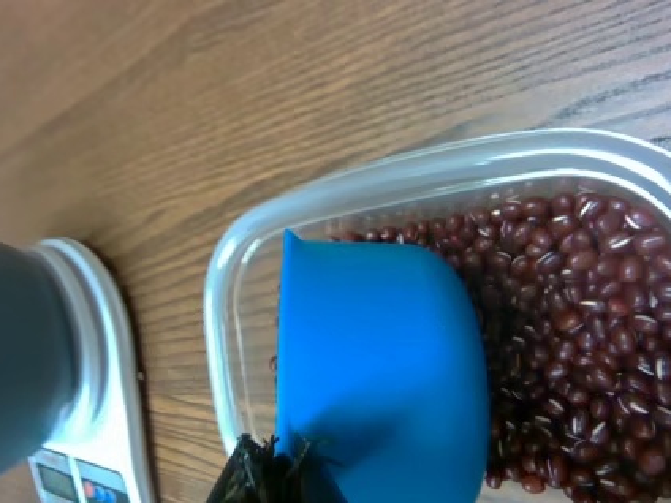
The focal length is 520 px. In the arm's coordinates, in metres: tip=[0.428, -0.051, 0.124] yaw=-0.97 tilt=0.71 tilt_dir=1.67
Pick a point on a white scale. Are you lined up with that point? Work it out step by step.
White scale: at (89, 465)
Where the gripper would land if lowered straight down: (496, 343)
Gap right in the picture ≈ -0.271 m
Gap up in the picture ≈ -0.126 m
Picture right, in the arm's axes = (cos(yaw), sin(yaw)) = (cos(-0.97), sin(-0.97)) = (0.565, -0.825)
Picture up, in the arm's axes = (-sin(yaw), cos(yaw)) = (0.825, 0.565)
Move = gap right × picture right + gap up × picture up = -0.271 × (0.565, -0.825) + (-0.126) × (0.825, 0.565) = (-0.257, 0.152) m
Goal = tip + move = (0.428, -0.051) + (-0.257, 0.152) = (0.171, 0.101) m
Length of the move = √((-0.257)² + 0.152²) = 0.299 m
Lined up (within 0.02 m)? 0.299 ≥ 0.02, so no
